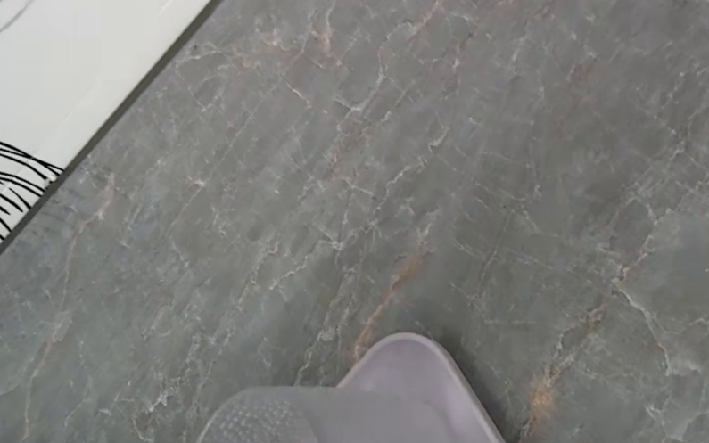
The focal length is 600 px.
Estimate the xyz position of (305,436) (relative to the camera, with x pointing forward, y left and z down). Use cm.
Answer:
(23.0, 1.4, 7.0)

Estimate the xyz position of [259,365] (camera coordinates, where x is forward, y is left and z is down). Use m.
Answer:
(0.401, 0.051, 0.080)

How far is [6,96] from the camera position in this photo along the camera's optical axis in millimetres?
574

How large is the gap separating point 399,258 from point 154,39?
33.2cm

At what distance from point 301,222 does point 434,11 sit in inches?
5.84

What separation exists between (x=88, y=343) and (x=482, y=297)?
339 mm

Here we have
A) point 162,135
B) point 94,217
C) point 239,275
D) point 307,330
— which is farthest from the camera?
point 94,217

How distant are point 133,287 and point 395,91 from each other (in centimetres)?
25.3

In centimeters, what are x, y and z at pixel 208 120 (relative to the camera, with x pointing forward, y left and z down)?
(47.9, 10.0, -7.1)

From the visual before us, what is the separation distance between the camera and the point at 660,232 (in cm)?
24.6

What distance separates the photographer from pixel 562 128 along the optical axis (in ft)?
0.940

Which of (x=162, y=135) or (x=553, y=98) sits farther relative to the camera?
(x=162, y=135)

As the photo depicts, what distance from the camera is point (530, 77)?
11.94 inches

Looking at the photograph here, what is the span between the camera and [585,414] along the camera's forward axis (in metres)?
0.258

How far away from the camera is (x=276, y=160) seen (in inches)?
16.71

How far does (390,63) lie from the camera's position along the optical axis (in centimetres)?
37.1

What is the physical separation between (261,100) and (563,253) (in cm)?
25.1

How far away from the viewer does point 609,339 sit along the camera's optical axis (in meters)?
0.255

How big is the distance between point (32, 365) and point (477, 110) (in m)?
0.425

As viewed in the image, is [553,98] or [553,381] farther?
[553,98]

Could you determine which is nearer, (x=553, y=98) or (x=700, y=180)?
(x=700, y=180)

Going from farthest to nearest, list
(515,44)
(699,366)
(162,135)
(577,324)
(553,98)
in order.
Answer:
(162,135) → (515,44) → (553,98) → (577,324) → (699,366)

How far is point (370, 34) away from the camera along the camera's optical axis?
387mm
